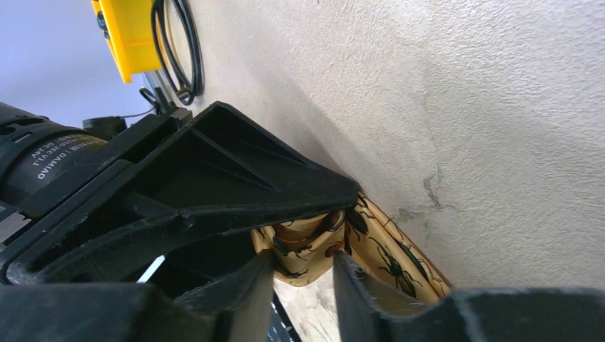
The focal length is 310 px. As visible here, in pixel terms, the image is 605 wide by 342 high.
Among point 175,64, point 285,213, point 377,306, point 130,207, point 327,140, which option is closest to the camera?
point 377,306

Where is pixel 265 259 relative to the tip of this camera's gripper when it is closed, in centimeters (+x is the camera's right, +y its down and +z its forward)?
(-1.4, -0.3, -2.7)

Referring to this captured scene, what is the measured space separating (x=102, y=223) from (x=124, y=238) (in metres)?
0.012

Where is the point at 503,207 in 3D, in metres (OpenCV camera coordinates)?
(0.059, 0.010, 0.093)

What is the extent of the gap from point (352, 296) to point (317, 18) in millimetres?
118

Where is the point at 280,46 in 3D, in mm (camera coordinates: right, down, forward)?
(-15, -72, 174)

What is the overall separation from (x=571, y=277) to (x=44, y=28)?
0.817 meters

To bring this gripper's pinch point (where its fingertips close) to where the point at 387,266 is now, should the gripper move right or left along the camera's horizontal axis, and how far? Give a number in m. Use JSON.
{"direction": "right", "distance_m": 0.038}

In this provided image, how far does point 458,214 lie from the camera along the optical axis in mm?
108

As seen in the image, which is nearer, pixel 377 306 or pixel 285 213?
pixel 377 306

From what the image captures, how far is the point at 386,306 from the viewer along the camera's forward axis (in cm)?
7.5

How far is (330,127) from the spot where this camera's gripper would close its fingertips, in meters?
0.063

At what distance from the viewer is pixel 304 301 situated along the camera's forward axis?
268mm

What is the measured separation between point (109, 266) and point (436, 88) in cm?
12.0

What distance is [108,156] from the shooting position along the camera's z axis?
12.1cm

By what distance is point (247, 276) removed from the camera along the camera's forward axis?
0.100 meters

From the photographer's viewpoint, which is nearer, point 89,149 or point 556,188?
point 556,188

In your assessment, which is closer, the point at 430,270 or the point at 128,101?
the point at 430,270

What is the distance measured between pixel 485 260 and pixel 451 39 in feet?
0.238

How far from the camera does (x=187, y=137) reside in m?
0.132

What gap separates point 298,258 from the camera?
0.475ft

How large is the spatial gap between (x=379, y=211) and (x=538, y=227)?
6.4cm

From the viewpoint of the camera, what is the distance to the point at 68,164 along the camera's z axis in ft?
0.413

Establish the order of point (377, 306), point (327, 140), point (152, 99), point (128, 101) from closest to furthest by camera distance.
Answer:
point (377, 306)
point (327, 140)
point (152, 99)
point (128, 101)

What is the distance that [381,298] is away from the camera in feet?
0.266

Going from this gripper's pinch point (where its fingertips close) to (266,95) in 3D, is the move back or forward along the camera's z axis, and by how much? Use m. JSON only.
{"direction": "forward", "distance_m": 0.063}

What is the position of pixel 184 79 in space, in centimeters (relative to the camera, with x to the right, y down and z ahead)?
(-15.1, -11.7, 37.8)
